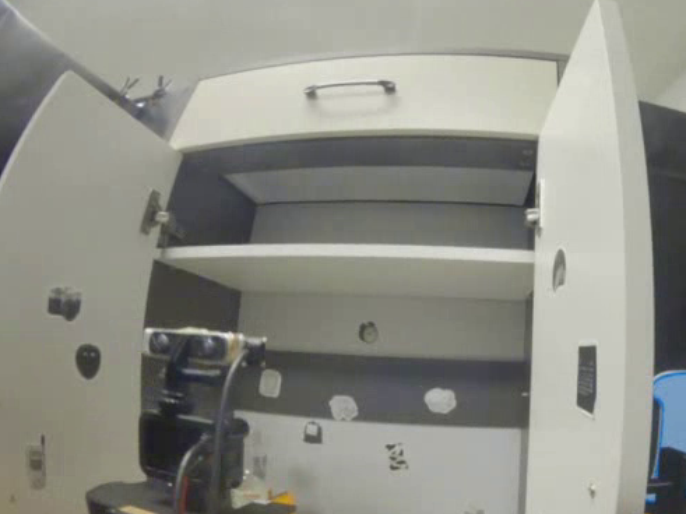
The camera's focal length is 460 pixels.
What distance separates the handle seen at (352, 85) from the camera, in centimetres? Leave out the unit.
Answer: 52.4
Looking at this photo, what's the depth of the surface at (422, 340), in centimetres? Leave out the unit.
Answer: 66.4
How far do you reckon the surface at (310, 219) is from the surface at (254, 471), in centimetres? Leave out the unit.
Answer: 49.0
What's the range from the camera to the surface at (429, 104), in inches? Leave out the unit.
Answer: 19.6
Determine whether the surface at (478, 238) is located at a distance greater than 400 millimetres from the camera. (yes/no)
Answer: yes
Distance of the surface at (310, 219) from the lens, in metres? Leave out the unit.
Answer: 0.786
